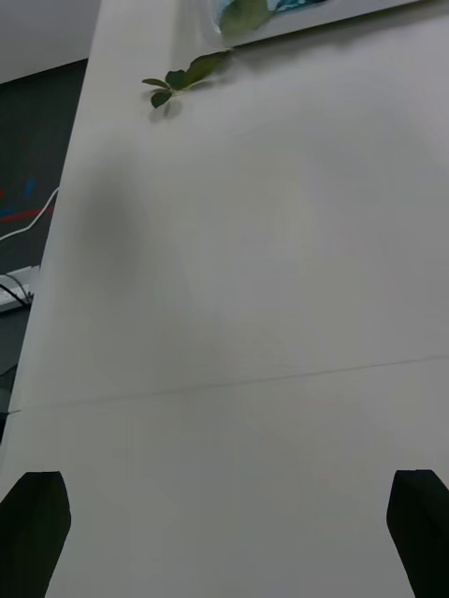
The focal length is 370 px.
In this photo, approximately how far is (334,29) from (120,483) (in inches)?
24.12

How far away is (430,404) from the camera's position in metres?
0.259

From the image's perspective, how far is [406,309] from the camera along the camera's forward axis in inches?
11.65

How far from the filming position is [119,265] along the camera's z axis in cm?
39.1

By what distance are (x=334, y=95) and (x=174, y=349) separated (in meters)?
0.360

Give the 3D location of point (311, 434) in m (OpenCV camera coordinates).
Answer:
(0.067, 0.099, 0.268)

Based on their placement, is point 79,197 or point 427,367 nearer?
point 427,367

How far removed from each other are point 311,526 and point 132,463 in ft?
0.459

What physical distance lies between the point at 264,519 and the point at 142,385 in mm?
142

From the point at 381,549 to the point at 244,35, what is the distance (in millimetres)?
600

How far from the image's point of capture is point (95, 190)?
0.462 metres

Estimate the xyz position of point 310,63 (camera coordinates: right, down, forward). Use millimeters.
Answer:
(120, -316, 483)

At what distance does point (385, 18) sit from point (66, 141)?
1768 mm

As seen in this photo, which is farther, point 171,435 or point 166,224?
point 166,224

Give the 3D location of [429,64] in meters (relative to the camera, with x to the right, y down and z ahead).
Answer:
(0.247, -0.277, 0.427)

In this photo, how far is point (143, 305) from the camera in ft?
1.179

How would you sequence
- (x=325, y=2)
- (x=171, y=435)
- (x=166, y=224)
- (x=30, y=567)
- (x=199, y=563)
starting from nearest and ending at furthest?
(x=30, y=567) → (x=199, y=563) → (x=171, y=435) → (x=166, y=224) → (x=325, y=2)

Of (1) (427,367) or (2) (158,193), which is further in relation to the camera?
(2) (158,193)

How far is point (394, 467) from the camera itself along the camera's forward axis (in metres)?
0.247

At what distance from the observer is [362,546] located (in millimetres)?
231

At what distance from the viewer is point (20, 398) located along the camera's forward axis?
342 millimetres

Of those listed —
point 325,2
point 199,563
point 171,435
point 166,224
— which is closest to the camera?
point 199,563

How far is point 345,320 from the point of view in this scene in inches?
11.94
